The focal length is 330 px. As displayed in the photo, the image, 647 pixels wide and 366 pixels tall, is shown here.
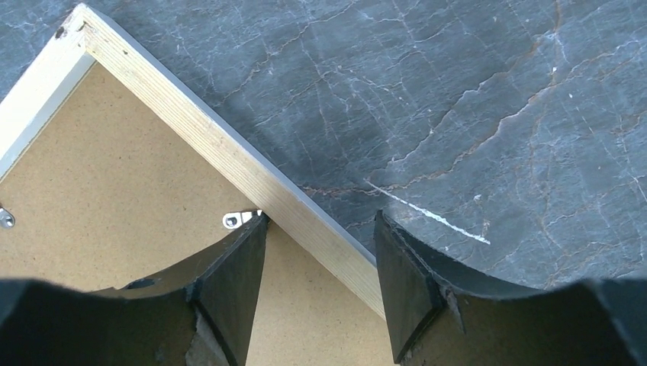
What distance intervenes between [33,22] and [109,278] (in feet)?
0.43

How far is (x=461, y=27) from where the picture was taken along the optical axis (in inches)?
6.02

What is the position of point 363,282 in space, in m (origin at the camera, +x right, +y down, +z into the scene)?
(0.020, 0.046, 0.154)

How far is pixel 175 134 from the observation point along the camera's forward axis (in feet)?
0.52

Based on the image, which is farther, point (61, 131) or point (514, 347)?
point (61, 131)

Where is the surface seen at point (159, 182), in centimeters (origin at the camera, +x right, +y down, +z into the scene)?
(-8.0, -0.1, 16.1)

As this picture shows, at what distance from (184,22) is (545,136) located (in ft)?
0.59

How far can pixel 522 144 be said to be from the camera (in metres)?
0.16

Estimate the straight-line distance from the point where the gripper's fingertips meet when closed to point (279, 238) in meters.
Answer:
0.02

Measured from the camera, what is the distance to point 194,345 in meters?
0.07

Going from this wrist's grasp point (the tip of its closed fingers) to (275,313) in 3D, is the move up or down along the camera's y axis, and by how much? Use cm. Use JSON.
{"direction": "down", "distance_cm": 4.8}

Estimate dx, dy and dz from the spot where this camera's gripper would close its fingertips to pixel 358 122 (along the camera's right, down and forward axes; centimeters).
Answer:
(1.9, -4.6, 0.9)

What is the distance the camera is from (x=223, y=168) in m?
0.15

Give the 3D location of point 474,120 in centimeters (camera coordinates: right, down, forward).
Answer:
(7.3, -3.1, 15.6)

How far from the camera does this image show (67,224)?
0.545 ft

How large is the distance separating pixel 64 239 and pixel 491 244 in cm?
21.5

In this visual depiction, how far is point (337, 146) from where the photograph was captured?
16.0 cm

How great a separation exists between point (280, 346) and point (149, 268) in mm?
77

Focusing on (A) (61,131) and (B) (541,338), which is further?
(A) (61,131)

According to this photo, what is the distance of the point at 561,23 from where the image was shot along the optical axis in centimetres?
15.1

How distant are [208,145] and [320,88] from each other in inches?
2.31

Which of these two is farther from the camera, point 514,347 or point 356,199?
point 356,199

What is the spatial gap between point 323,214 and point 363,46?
8.1 cm

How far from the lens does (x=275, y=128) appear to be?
6.30 inches

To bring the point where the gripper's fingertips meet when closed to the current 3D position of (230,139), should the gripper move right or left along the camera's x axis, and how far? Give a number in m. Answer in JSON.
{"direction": "left", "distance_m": 0.039}
